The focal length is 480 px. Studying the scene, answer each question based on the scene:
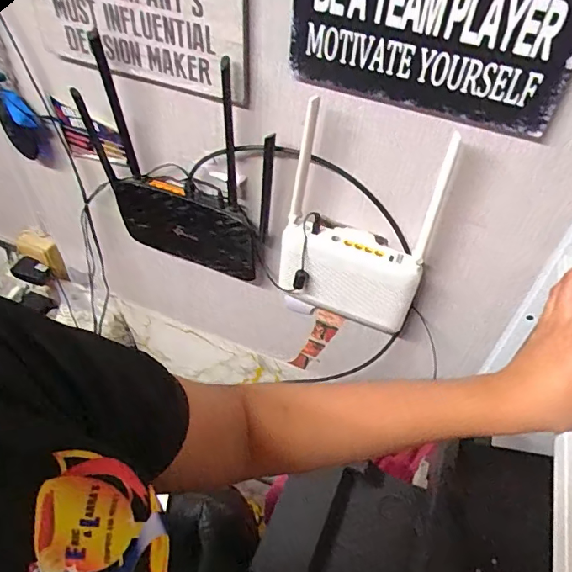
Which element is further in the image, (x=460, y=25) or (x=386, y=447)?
(x=460, y=25)

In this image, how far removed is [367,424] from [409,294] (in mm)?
272

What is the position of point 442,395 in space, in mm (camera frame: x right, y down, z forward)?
(123, 86, 377)

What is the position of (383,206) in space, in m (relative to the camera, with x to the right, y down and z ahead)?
(0.123, -0.100, 0.608)

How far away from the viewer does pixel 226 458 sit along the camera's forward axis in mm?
391

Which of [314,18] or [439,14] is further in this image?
[314,18]

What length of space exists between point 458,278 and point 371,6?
344mm

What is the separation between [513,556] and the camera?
1.735 feet

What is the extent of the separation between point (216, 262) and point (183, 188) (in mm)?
125

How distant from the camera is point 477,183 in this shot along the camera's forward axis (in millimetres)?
524

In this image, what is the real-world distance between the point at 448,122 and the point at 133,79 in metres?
0.42

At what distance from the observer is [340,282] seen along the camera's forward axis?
638mm

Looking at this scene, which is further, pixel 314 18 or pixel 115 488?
pixel 314 18

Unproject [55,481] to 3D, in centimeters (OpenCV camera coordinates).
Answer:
(-10.2, 8.7, 21.4)

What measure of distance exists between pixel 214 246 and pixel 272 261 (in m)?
0.09

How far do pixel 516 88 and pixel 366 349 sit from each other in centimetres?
44.5

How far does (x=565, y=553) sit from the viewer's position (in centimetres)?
30.6

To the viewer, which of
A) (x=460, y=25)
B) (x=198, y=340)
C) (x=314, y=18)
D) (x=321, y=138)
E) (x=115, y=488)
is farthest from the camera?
(x=198, y=340)

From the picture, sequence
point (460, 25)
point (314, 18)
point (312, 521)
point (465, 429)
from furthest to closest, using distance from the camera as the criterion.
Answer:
1. point (312, 521)
2. point (314, 18)
3. point (460, 25)
4. point (465, 429)

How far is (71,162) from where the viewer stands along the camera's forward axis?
32.20 inches

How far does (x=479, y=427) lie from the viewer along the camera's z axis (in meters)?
0.37

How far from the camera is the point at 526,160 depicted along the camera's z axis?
482 millimetres

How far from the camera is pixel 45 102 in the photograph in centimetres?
76.0
